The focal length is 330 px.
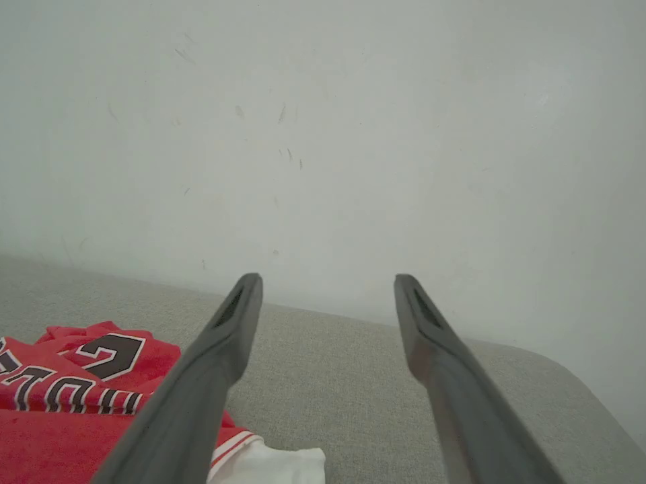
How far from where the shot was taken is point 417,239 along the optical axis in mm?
528

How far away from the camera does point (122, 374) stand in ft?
0.89

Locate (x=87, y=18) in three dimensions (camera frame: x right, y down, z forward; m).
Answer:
(-0.331, -0.314, 0.455)

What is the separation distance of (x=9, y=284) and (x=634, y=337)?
3.155 feet

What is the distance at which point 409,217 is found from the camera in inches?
20.25

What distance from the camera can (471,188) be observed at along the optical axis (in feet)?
1.59

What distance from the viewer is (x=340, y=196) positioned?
0.51 m

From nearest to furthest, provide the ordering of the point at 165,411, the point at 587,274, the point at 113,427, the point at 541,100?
the point at 165,411, the point at 113,427, the point at 541,100, the point at 587,274

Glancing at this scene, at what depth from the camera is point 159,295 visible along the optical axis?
0.46 meters

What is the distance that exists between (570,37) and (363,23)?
26.3cm

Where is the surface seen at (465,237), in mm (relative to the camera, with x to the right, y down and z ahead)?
(226, -6, 516)

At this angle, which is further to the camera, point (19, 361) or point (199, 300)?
point (199, 300)

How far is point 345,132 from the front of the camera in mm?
476

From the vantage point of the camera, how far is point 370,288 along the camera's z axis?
570mm

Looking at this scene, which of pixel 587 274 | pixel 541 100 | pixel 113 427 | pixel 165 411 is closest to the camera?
pixel 165 411

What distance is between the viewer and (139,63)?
0.47m

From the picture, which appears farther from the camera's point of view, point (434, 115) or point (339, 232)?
point (339, 232)

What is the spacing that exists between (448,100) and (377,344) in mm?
340

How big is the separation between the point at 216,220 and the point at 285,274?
148 mm

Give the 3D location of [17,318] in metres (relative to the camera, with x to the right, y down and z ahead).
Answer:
(-0.330, 0.083, 0.355)

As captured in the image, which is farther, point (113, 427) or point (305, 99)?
point (305, 99)

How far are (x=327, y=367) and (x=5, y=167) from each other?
64.7 cm

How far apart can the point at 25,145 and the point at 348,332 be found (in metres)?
0.61
